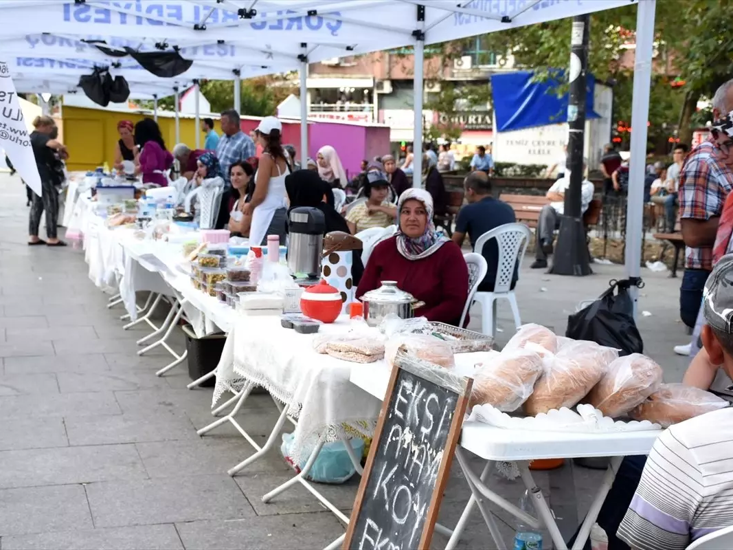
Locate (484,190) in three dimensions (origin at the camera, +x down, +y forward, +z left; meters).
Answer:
(-0.73, 7.93, -1.01)

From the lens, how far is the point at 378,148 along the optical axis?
1018 inches

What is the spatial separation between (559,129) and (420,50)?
39.2 ft

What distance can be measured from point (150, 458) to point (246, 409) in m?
0.98

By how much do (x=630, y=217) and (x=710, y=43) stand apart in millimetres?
7719

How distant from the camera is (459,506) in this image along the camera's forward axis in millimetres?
4131

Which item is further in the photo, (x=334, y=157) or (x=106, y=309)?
(x=334, y=157)

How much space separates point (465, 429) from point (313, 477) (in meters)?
1.97

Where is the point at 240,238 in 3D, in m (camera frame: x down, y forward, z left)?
(-0.27, 6.99, 0.96)

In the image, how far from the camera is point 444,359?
2981mm

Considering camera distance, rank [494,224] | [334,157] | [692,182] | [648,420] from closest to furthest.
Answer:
[648,420]
[692,182]
[494,224]
[334,157]

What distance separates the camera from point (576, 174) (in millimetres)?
11720

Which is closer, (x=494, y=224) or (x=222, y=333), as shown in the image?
(x=222, y=333)

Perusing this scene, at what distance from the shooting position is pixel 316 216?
4.87 m

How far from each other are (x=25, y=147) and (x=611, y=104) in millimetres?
14635

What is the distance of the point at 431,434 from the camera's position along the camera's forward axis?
2526mm

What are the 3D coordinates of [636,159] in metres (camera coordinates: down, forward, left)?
(-0.72, 5.77, -1.68)

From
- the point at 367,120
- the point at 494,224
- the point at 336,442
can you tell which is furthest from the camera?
the point at 367,120

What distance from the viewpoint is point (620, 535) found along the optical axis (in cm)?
178

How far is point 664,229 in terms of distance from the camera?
47.2 ft

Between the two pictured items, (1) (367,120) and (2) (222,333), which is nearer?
(2) (222,333)

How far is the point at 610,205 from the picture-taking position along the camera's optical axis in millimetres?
14949

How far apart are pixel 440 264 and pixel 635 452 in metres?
2.52
